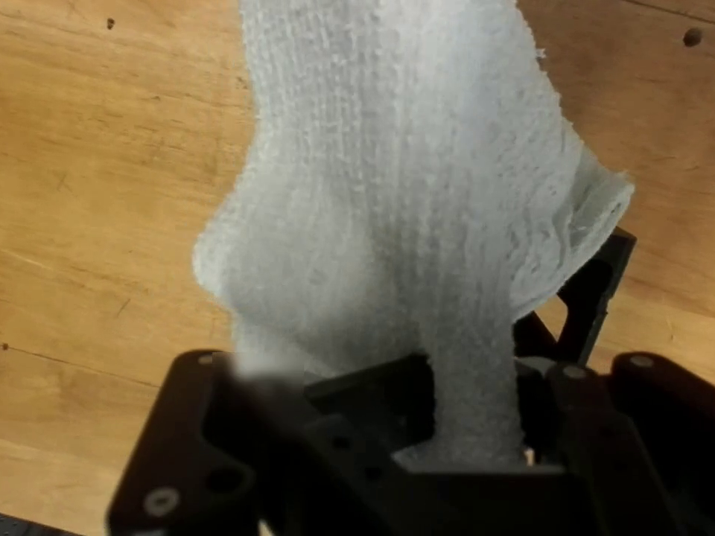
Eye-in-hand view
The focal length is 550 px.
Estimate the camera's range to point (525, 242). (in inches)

5.9 inches.

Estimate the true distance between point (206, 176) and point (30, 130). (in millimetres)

113 millimetres.

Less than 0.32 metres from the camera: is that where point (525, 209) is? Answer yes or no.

Yes.

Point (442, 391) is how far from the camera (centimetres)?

12.0 centimetres.

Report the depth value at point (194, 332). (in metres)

0.364 metres.

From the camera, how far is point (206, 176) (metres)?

0.332 metres.

